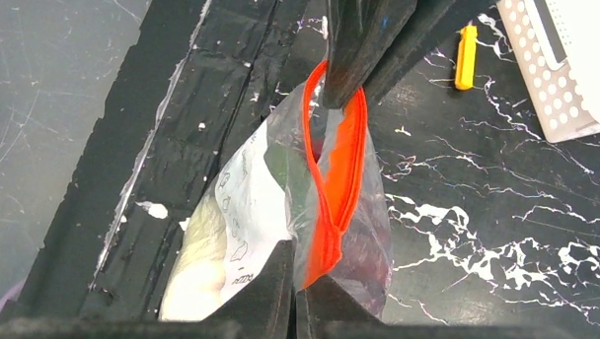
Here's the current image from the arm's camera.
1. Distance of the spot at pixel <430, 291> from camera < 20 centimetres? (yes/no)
no
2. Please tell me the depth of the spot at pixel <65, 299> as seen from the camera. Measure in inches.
approximately 14.4 inches
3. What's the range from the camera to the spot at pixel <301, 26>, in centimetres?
approximately 45.0 centimetres
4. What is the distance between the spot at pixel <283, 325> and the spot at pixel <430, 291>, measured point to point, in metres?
approximately 0.343 metres
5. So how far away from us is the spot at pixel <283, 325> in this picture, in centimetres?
approximately 7.8 centimetres
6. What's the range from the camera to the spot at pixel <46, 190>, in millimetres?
approximately 388 millimetres
